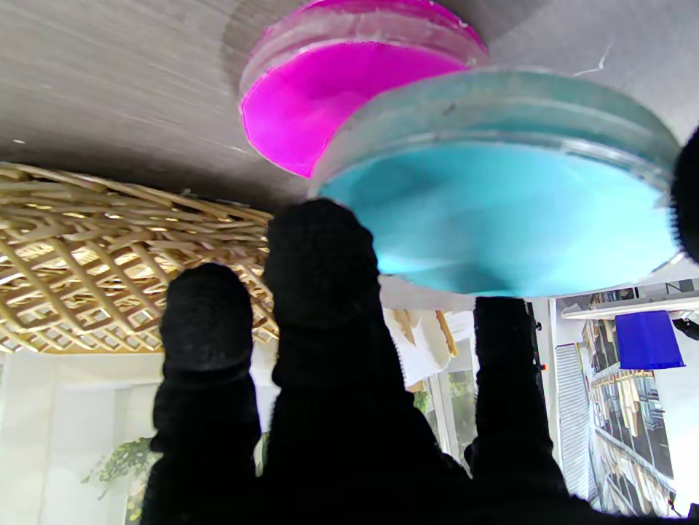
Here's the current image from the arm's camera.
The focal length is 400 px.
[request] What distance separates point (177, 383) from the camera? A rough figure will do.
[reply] 97 mm from the camera.
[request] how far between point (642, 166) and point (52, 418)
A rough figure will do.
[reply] 607 mm
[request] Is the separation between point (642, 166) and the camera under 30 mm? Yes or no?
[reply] No
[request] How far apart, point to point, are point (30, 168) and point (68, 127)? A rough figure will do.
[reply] It's about 41 mm.
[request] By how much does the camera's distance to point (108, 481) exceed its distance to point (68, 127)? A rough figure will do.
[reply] by 340 mm
